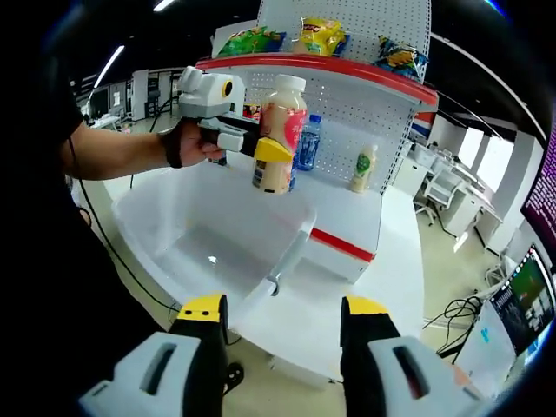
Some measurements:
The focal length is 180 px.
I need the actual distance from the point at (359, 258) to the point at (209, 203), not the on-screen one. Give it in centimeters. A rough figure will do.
approx 44 cm
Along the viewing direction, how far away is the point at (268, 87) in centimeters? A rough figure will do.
Depth: 65 cm.
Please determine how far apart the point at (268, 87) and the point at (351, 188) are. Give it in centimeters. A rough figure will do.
Close to 54 cm.
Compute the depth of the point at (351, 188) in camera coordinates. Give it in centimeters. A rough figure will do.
It's 61 cm away.
